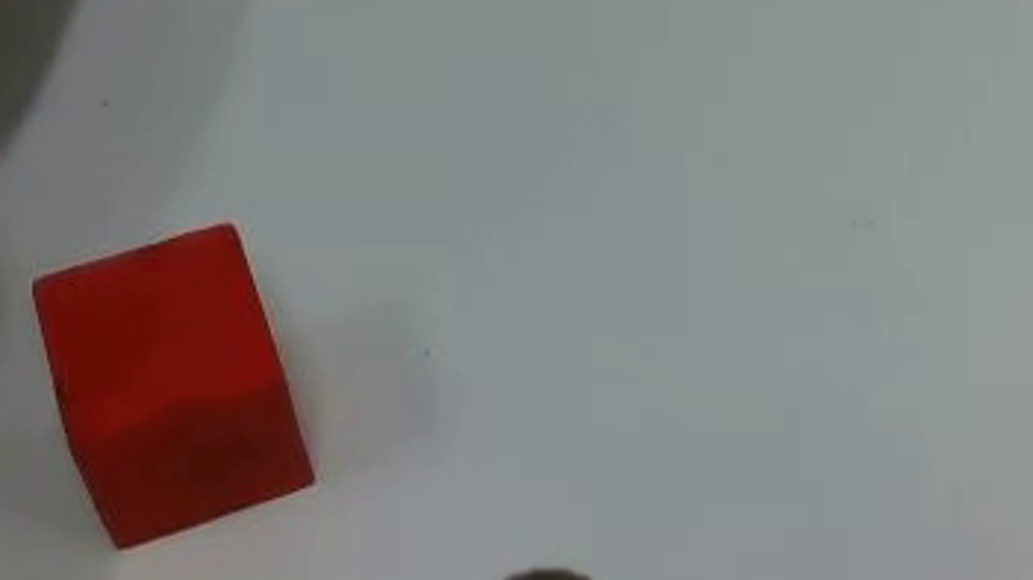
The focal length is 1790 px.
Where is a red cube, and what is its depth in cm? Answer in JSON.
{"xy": [175, 381], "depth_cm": 39.9}
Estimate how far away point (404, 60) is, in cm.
53.1
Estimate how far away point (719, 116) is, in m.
0.516
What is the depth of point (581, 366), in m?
0.460
